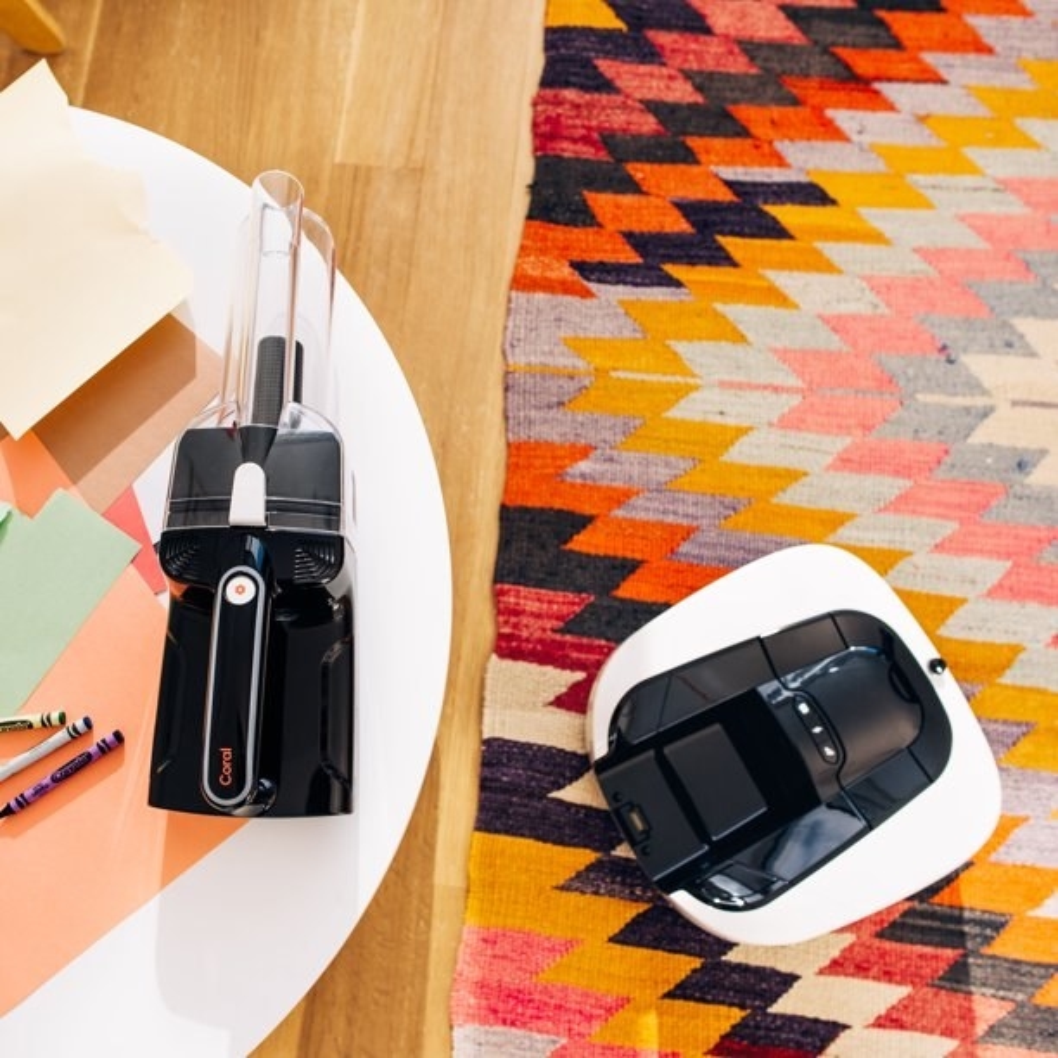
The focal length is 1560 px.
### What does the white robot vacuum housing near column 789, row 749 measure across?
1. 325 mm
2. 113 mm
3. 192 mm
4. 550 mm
1. 325 mm

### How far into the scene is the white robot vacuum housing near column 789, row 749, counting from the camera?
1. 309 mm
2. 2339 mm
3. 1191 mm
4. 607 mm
3. 1191 mm

